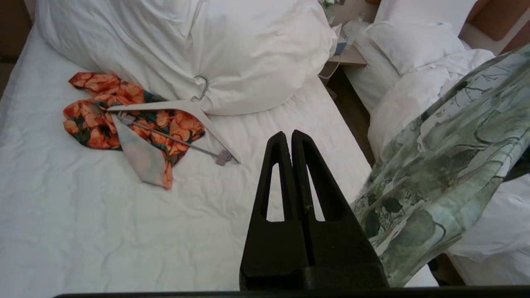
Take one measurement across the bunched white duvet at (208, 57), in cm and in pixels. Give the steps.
True size: about 97.9 cm
Edge pixels: (65, 57), (327, 57)
Apparent size = 327 - 65 = 262 px
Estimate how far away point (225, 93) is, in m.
0.91
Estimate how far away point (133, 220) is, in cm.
68.0
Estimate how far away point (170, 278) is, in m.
0.62
